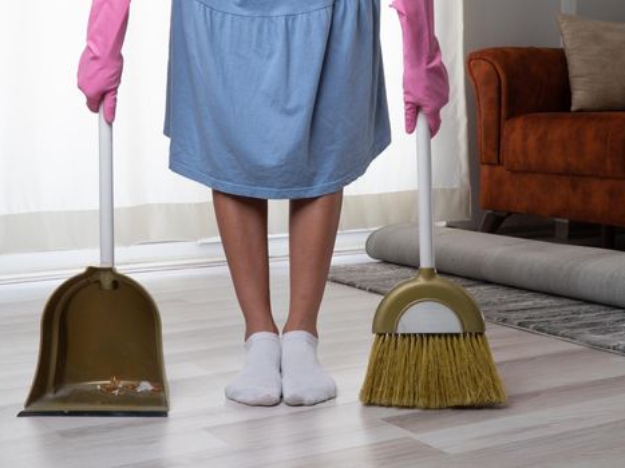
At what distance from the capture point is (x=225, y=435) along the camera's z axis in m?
1.48

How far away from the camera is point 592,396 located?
5.50 ft

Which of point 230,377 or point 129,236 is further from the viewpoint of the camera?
point 129,236

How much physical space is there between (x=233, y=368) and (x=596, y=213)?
5.16 feet

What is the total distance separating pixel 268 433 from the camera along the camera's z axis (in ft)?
4.87

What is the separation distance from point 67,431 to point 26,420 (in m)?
0.10

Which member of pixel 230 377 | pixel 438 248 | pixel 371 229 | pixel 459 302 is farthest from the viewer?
pixel 371 229

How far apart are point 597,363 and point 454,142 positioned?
195 centimetres

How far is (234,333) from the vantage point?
2.22 meters

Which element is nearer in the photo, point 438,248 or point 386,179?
point 438,248

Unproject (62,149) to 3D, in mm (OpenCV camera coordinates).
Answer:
(-706, -240, 3023)

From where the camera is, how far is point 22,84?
116 inches

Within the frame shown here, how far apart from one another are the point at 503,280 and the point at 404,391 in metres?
1.19

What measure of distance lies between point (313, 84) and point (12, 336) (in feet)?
3.21

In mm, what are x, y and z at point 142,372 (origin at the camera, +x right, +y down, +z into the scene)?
(-266, 217, 1683)

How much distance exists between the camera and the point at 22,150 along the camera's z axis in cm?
297

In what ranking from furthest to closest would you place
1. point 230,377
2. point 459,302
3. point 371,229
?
1. point 371,229
2. point 230,377
3. point 459,302

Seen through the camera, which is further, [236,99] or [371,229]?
[371,229]

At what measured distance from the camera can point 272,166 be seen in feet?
5.34

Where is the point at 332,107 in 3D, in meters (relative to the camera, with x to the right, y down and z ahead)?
(0.03, -0.19, 1.65)

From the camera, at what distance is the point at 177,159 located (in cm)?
170

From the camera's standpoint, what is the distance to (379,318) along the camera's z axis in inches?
61.5

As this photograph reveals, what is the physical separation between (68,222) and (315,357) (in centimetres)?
154
